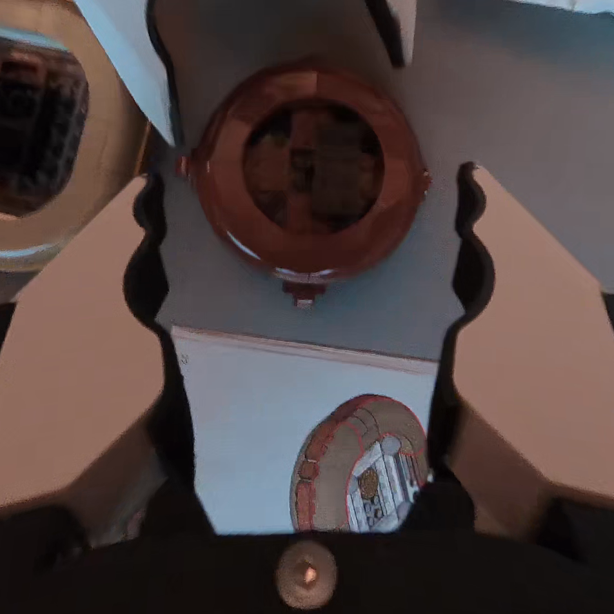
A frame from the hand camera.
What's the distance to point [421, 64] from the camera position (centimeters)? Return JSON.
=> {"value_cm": 18.7}
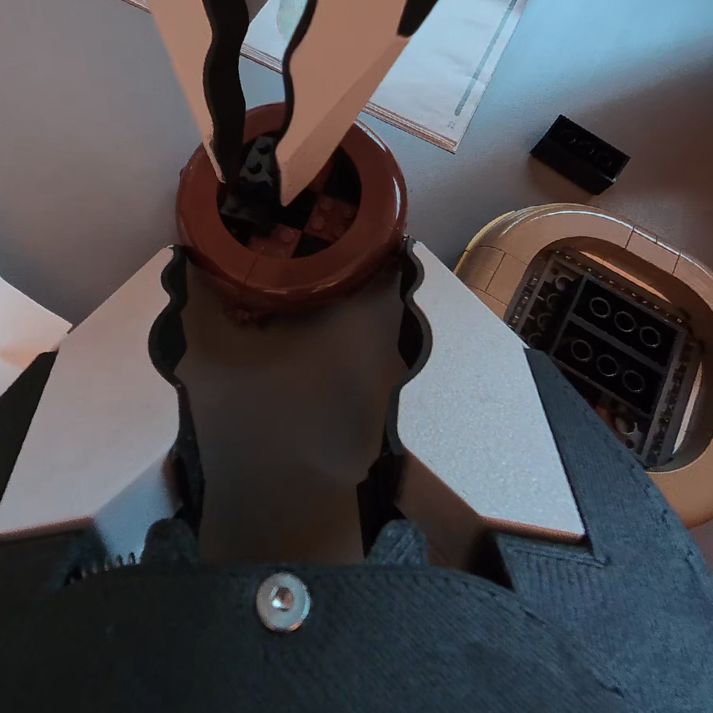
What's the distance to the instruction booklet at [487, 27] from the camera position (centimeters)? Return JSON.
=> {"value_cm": 20.3}
